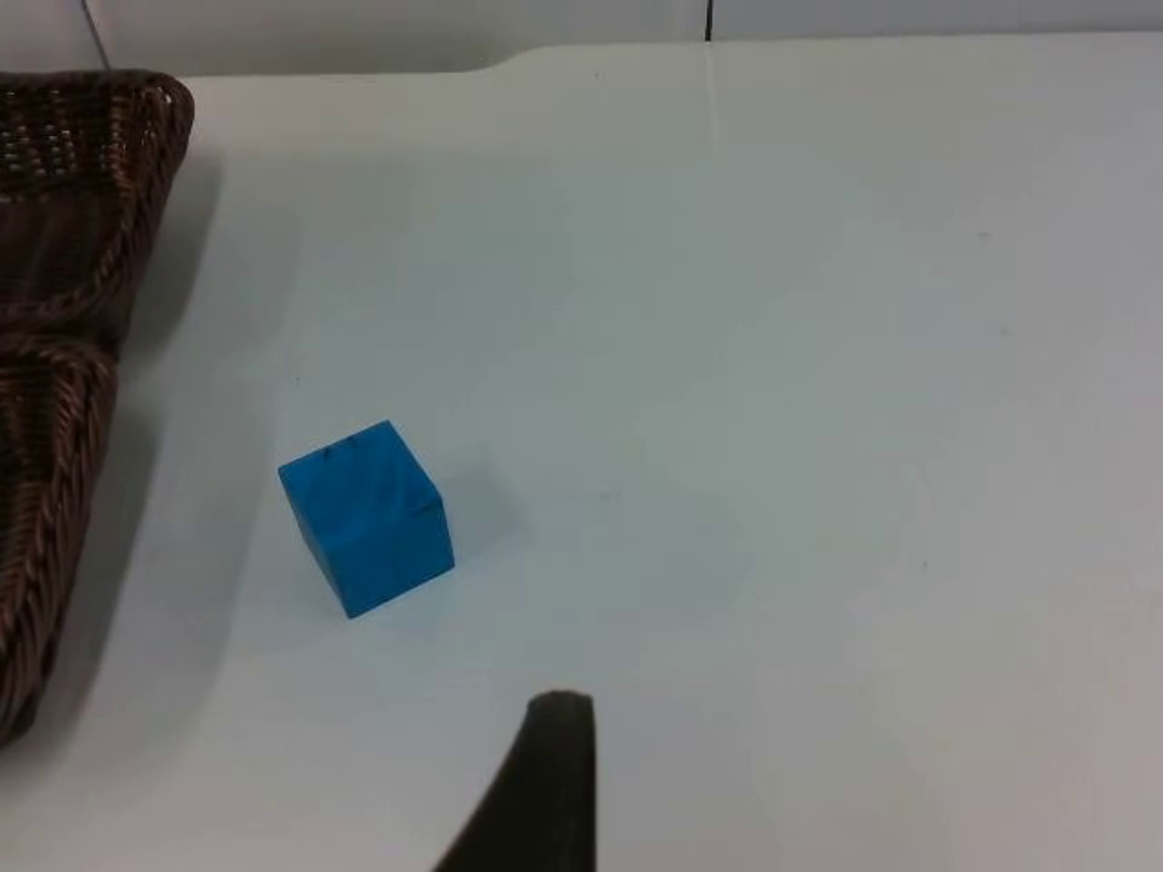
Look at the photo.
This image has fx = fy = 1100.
Planning a pinch grasp on the blue cube at x=366, y=518: how wide is it?
[A] 0.083 meters [B] 0.131 meters [C] 0.207 meters [D] 0.053 meters
D
So how far away from us is the basket rims at x=73, y=238 in this picture?
[A] 0.584 meters [B] 0.342 meters
A
